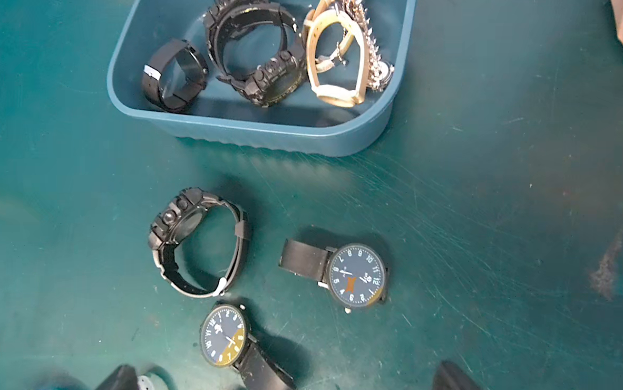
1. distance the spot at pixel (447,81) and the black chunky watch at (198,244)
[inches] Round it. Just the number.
9
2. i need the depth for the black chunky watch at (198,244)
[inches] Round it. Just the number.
12
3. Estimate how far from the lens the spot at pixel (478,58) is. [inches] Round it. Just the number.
12
